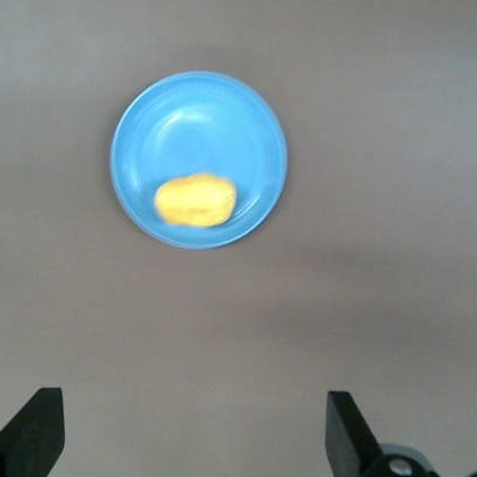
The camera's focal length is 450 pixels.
Operator: Could you estimate how far the plate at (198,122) is from the fingertips of the gripper, in m? Digits only.
Robot: 0.403
Operator: The potato: how far in front of the fingers, along the direction the hand points, in m? Digits only.
Robot: 0.337
Operator: Vertical offset of the potato w.r.t. gripper axis, gripper frame. Use m. Digits only. Positive means down.
Robot: -0.062
